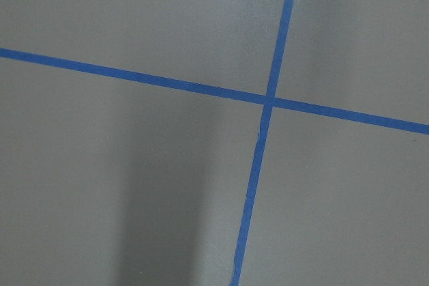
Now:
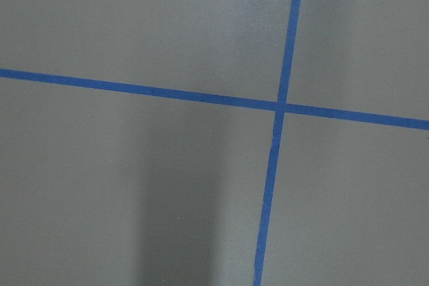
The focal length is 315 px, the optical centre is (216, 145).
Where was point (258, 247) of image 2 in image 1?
[238, 243]
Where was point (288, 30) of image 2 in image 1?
[281, 22]
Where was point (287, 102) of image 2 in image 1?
[276, 96]
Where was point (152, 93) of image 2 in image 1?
[137, 80]
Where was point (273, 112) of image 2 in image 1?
[261, 105]
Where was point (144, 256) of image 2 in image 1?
[122, 247]
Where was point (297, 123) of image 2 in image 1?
[285, 118]
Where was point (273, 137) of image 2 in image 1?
[260, 131]
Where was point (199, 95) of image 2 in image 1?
[186, 84]
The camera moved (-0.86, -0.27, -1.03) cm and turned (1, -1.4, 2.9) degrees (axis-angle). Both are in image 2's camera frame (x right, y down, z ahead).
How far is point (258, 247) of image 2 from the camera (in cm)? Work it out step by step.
Match in image 1: (238, 243)
Lens distortion: small
Without the rotation = (238, 243) rotated by (-1, 1.4, -2.9) degrees = (251, 248)
Disparity in x = 251 - 258 = -7 px, too small to triangulate
Estimated depth ≈ 37.0 cm
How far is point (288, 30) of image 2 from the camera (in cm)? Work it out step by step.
Match in image 1: (281, 22)
Lens distortion: small
Without the rotation = (281, 22) rotated by (-1, 1.4, -2.9) degrees = (282, 24)
Disparity in x = 282 - 288 = -6 px, too small to triangulate
Estimated depth ≈ 36.3 cm
